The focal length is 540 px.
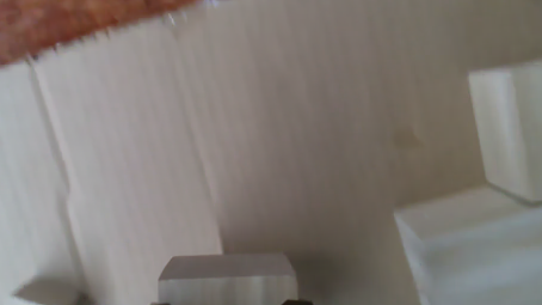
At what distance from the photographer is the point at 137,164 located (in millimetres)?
306

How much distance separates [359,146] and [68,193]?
0.169 meters

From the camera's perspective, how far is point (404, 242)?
11.82 inches

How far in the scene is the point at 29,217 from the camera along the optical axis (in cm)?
31.0

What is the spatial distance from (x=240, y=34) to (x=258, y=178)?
0.081 m

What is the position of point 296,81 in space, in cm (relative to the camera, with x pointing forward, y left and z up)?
(29.9, -1.4, 3.9)

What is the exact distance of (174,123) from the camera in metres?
0.303

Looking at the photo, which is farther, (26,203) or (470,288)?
(26,203)

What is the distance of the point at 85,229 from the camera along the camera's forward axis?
1.018ft

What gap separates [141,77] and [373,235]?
158 millimetres

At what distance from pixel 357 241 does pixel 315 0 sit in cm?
13.4

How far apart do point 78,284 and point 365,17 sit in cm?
22.4

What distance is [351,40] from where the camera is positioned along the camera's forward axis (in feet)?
0.972

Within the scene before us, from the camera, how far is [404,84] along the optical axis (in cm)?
29.7

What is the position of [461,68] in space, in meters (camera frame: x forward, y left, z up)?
(0.295, -0.101, 0.044)

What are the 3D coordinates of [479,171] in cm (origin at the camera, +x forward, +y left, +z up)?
(30.0, -11.2, -1.0)

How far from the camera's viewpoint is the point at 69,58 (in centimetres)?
30.3

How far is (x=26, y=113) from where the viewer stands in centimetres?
30.5

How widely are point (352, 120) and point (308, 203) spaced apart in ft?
0.172

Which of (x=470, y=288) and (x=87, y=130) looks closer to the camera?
(x=470, y=288)

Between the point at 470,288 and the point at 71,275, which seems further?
the point at 71,275
